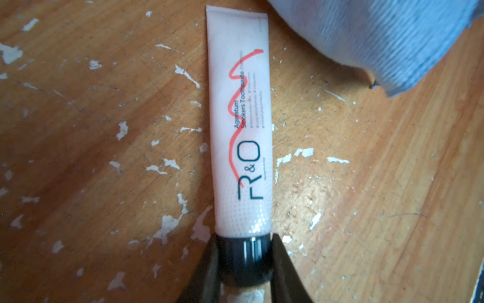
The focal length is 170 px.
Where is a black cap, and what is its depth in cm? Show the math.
Pixel: (244, 254)
Edges: (218, 261), (271, 258)
Apparent size = √((271 - 218)² + (261 - 258)²) = 53 px
True size ≈ 2.3 cm
Depth = focal length × true size / apparent size = 170 × 2.3 / 53 = 7.4 cm
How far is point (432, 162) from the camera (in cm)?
15.0
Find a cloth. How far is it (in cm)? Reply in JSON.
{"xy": [392, 38], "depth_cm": 8.7}
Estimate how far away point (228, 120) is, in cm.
10.0
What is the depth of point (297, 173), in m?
0.121
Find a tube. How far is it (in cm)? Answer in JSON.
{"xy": [237, 29], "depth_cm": 12.3}
